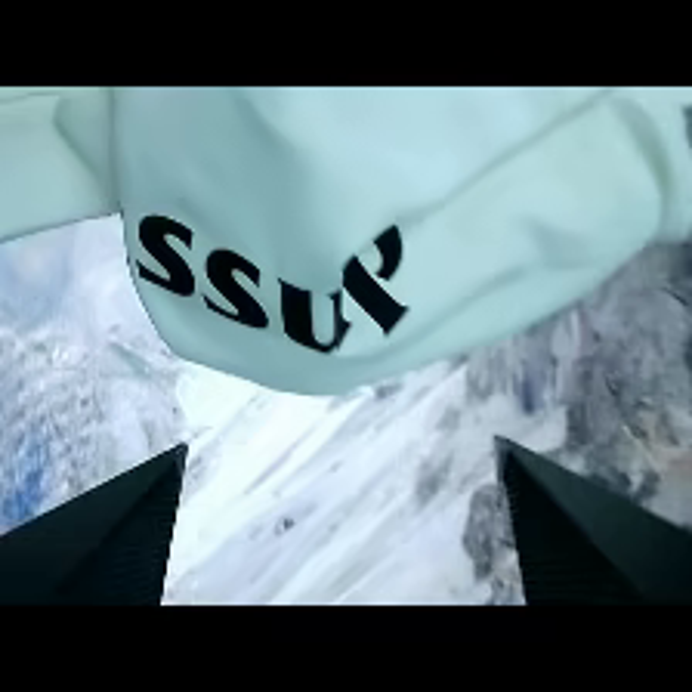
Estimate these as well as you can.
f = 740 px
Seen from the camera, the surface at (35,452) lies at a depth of 0.33 m.
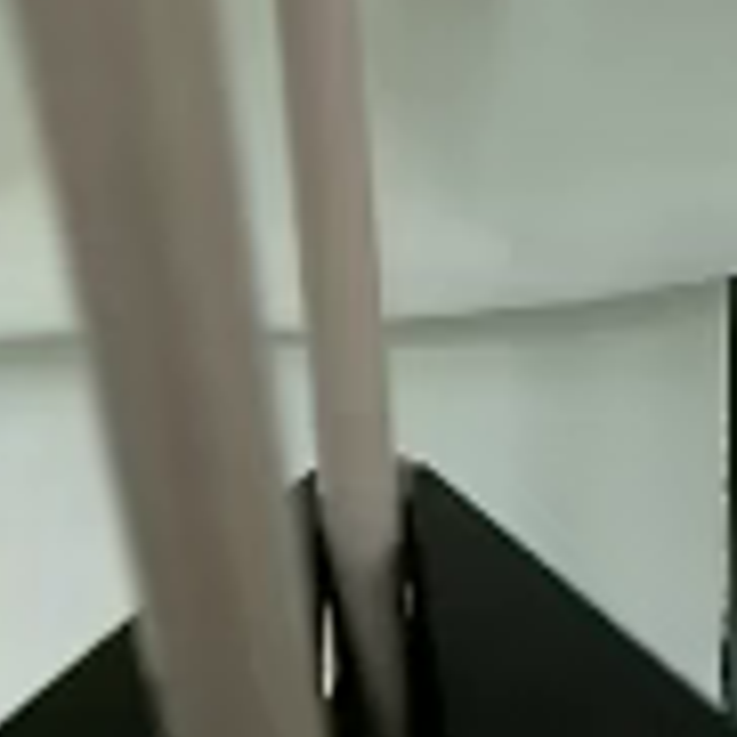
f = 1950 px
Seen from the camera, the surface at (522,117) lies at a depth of 0.30 m.
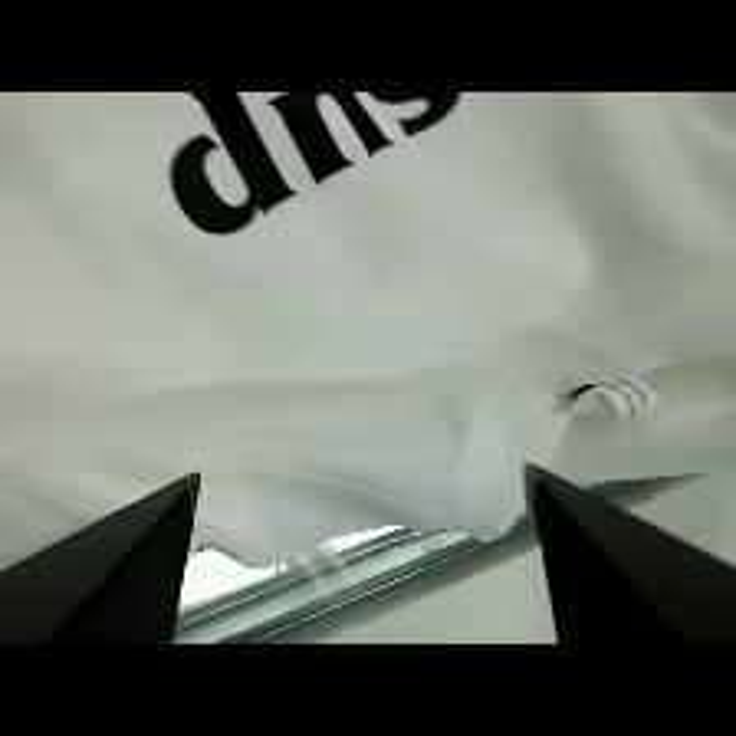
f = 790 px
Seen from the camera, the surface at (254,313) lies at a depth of 0.26 m.
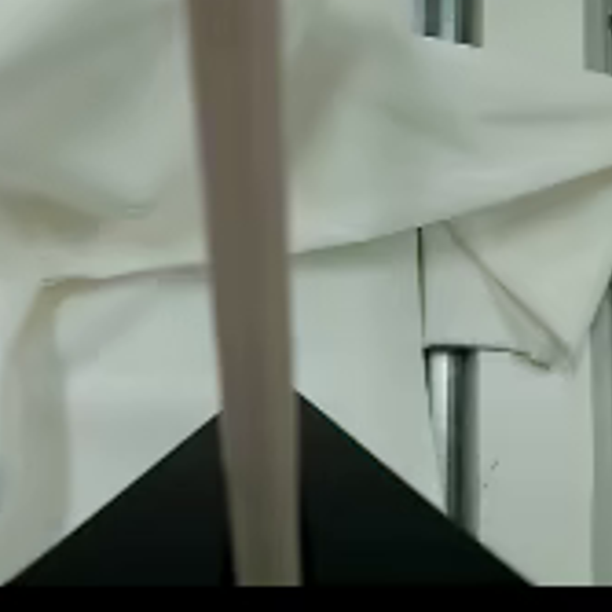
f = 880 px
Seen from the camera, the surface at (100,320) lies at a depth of 0.37 m.
